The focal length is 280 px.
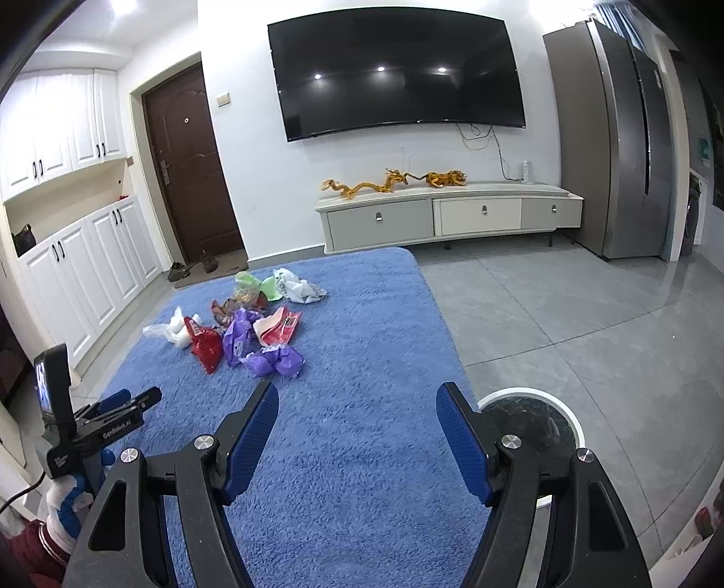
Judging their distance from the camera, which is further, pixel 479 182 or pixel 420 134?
pixel 479 182

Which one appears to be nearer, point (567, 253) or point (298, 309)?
point (298, 309)

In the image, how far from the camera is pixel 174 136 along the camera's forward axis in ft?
5.749

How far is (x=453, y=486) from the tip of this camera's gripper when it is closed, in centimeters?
13.4

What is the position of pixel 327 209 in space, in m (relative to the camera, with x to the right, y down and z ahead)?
(-0.163, -0.571, 1.433)

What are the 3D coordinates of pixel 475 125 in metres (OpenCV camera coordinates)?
(0.775, -1.250, 1.403)

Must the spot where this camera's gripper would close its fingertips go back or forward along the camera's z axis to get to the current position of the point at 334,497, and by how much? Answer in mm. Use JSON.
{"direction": "forward", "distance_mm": 61}

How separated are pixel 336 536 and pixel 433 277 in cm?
141.0

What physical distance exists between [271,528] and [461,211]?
5.445 ft

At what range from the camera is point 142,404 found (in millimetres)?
218

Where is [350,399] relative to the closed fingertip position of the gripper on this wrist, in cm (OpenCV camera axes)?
(-0.8, 5.1, 15.0)

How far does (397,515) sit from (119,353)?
6.698ft

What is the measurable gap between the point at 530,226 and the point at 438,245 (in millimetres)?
663

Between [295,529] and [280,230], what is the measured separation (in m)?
1.828

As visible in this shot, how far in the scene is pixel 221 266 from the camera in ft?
7.140

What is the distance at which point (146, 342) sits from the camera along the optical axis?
0.449 m

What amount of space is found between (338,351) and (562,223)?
1.979 meters

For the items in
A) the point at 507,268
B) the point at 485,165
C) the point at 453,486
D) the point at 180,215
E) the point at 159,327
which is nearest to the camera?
the point at 453,486

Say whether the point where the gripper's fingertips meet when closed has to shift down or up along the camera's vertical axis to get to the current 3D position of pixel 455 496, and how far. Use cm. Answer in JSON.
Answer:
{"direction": "down", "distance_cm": 10.5}

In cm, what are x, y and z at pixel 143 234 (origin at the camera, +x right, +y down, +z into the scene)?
(-200.6, -75.1, 194.9)

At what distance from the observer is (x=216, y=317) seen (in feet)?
1.375

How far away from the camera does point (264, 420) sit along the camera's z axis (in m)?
0.095

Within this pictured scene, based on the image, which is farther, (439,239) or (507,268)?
(439,239)

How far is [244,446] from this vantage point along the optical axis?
76mm

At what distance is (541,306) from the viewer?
109.2cm

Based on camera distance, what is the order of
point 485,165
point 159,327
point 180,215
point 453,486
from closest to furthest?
point 453,486 → point 159,327 → point 485,165 → point 180,215

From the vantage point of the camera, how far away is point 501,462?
0.068 meters
